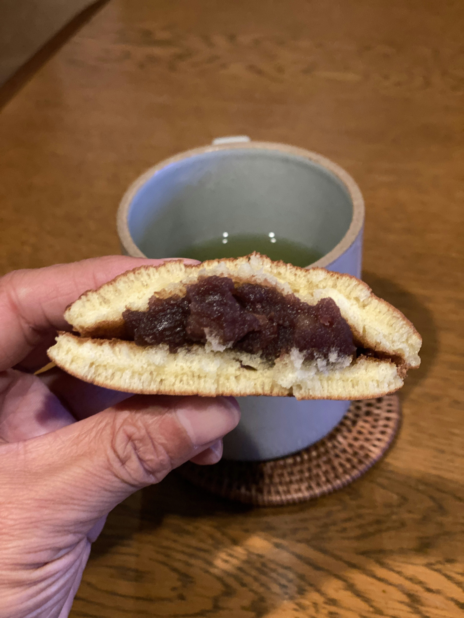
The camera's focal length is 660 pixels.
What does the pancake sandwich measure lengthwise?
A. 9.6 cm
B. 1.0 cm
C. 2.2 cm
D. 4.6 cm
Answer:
A
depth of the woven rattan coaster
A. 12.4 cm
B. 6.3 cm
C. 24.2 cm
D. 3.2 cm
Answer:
C
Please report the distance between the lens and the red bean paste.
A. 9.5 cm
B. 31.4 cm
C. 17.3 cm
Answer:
C
